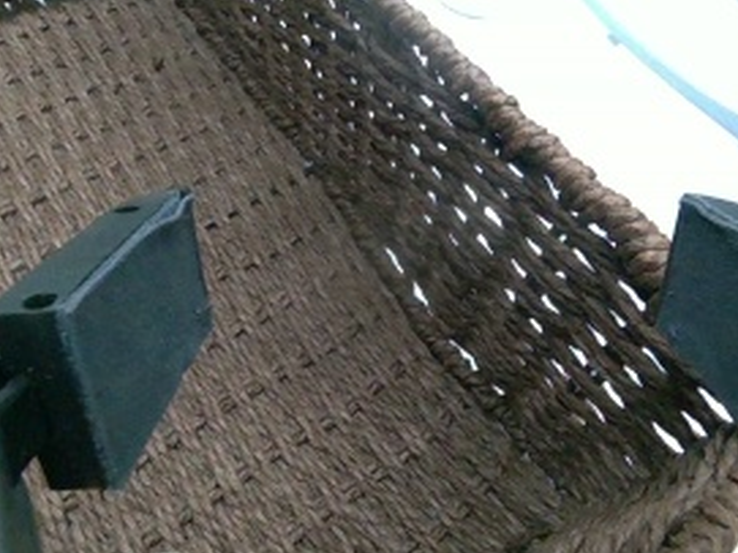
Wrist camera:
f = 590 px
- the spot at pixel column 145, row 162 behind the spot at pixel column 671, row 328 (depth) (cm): 17.9
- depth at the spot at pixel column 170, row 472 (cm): 20.6
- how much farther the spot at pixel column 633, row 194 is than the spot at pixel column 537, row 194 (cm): 14.4
